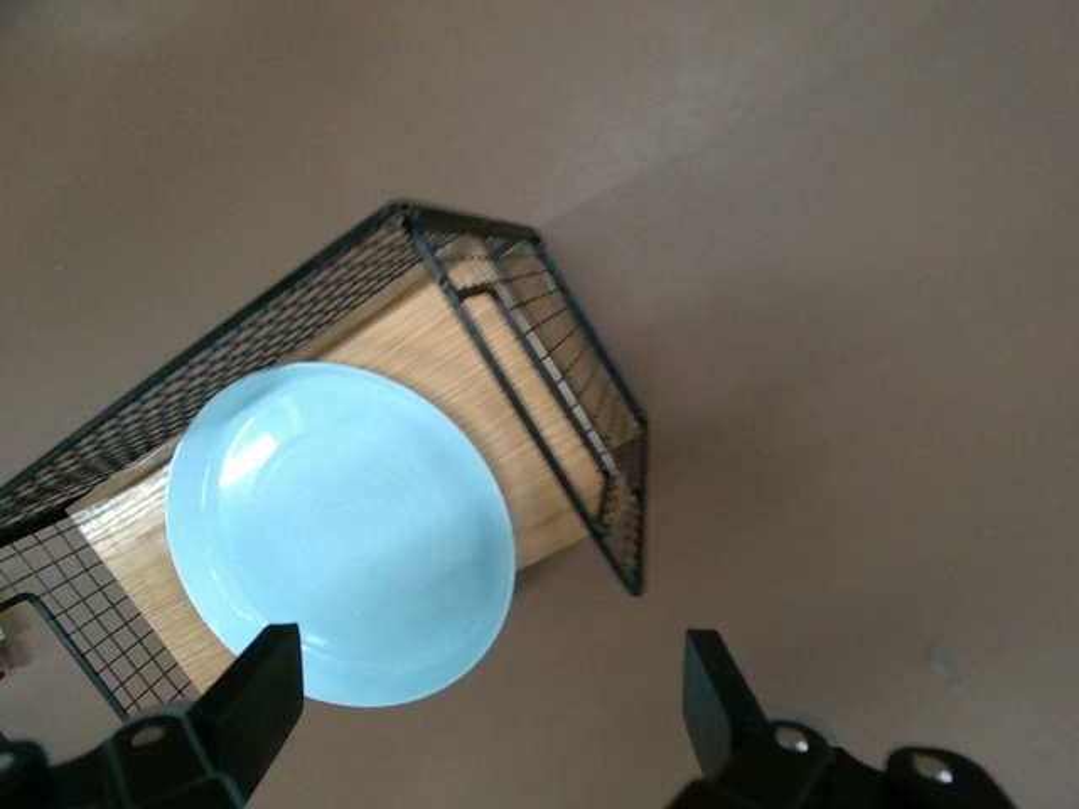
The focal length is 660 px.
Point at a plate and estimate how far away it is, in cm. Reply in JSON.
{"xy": [331, 506], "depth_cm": 33.5}
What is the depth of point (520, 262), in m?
0.375
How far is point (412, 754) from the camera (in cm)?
57.2
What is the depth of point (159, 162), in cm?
47.8
